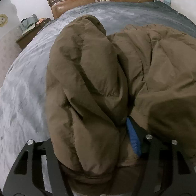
Depth estimate for pixel (69, 125), please.

6.9 cm

Depth estimate for pixel (70, 140), please.

6.4 cm

Depth estimate for pixel (60, 136), please.

6.2 cm

Depth estimate for pixel (33, 70), please.

29.4 cm

